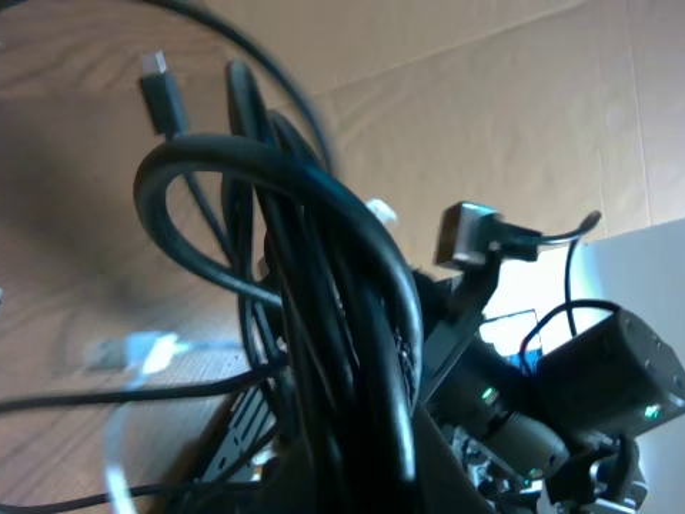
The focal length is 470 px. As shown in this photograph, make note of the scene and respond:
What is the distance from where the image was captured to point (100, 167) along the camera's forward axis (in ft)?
1.598

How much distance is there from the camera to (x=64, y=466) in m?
0.370

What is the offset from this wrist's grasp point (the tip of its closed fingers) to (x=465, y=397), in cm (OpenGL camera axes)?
(6.6, -4.8, -16.9)

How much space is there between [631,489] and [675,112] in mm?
733

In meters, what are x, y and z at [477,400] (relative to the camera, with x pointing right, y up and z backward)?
(0.078, -0.083, -0.264)

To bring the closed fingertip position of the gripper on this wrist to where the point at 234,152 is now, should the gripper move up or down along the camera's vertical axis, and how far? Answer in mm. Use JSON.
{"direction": "up", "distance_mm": 50}

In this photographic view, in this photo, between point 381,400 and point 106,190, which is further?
point 106,190

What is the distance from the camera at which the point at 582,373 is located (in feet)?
0.785

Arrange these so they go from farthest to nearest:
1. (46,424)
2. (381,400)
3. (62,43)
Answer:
1. (62,43)
2. (46,424)
3. (381,400)

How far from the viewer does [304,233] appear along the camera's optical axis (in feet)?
0.239

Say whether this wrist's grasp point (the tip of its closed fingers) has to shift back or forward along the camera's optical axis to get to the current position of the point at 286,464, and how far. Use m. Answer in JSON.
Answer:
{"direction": "back", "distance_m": 0.028}

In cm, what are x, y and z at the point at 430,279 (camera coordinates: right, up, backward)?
(5.2, -1.3, -27.1)

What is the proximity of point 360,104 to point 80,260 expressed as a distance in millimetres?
556

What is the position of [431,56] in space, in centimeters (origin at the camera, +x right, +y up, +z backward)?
(15.4, 34.4, -78.5)

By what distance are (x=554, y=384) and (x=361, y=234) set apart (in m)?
0.229

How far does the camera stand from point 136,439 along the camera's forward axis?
44.1 cm

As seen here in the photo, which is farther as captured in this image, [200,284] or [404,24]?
[404,24]

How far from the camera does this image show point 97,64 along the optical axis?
51.9cm

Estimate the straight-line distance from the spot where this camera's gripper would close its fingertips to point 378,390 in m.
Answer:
0.029

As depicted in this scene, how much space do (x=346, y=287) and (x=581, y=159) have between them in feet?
2.855

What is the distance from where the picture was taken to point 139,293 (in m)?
0.492

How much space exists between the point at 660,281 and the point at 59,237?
4.125 m

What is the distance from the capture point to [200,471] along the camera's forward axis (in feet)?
1.617

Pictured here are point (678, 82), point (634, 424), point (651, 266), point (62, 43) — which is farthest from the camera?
point (651, 266)

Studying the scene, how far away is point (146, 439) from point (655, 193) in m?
0.892

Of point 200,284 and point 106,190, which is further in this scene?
point 200,284

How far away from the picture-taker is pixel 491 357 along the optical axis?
0.273m
